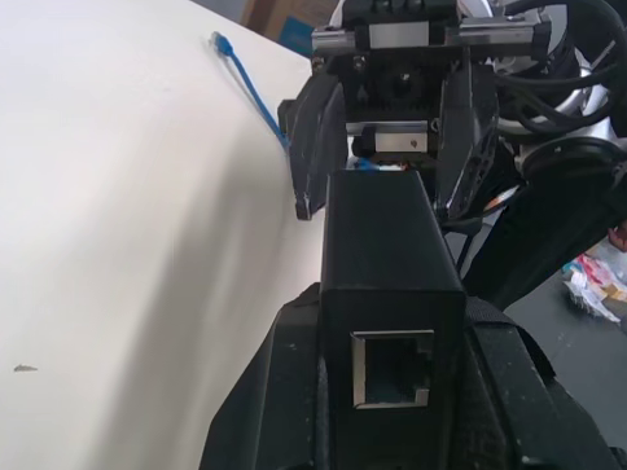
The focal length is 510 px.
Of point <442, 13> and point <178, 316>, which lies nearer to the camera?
point <442, 13>
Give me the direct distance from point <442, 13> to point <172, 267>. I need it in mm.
161
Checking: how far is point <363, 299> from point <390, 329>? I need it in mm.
6
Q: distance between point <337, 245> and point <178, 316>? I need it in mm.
166
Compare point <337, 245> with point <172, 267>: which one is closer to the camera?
point <337, 245>
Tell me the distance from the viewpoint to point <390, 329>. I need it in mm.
69
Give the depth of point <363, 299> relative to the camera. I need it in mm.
67
